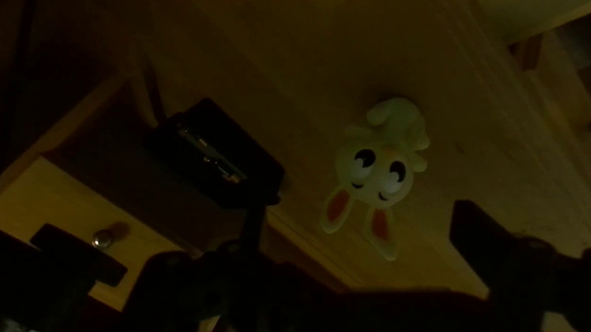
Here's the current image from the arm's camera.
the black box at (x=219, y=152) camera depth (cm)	42.3
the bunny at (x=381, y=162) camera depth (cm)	23.7
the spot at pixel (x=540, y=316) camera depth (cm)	7.7
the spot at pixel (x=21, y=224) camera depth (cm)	34.4
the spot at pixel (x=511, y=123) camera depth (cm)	26.4
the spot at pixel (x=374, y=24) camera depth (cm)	25.1
